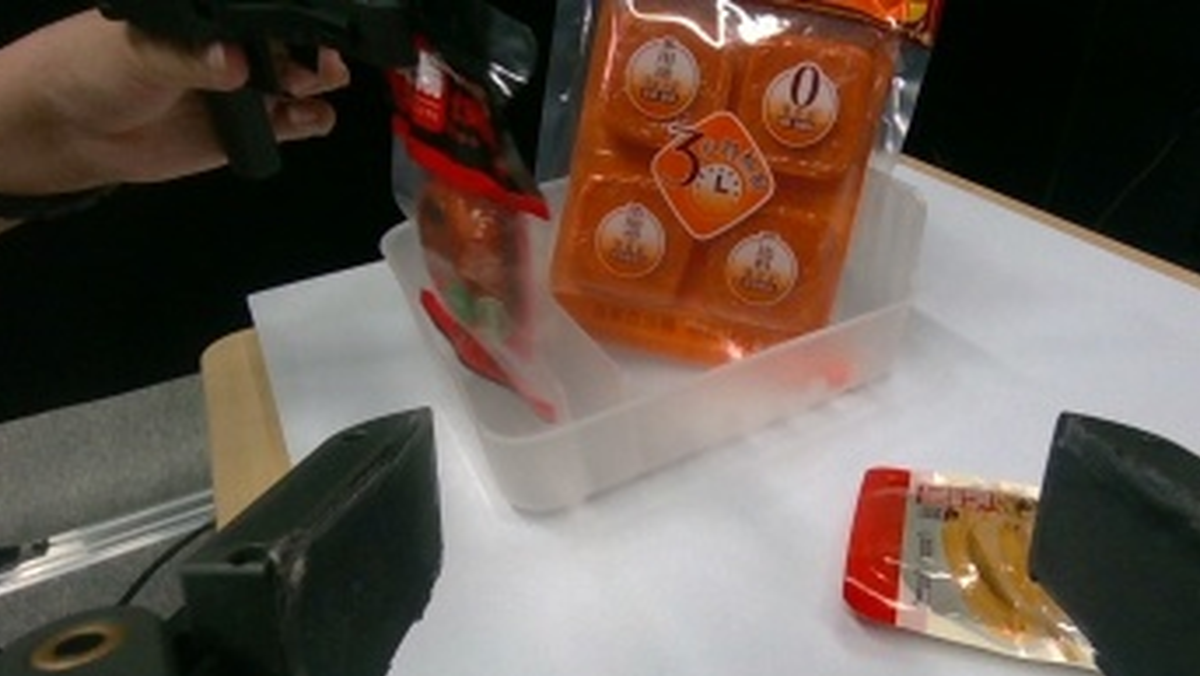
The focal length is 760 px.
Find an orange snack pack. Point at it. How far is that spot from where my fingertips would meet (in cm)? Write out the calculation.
Where the fingertips would meet: pixel (719, 463), depth ≈ 11.2 cm
Orange snack pack: pixel (736, 89), depth ≈ 36.7 cm
Ahead = object depth − fingertip depth = 36.7 − 11.2 = 25.5 cm
Right of the fingertips ≈ 2.8 cm
Down from the fingertips ≈ -16.6 cm
Straight-line distance = √(ahead² + right² + down²) = √(25.5² + 2.8² + (-16.6)²) = 30.6 cm
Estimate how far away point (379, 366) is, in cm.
43.7
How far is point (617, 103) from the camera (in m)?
0.37
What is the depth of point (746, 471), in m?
0.35
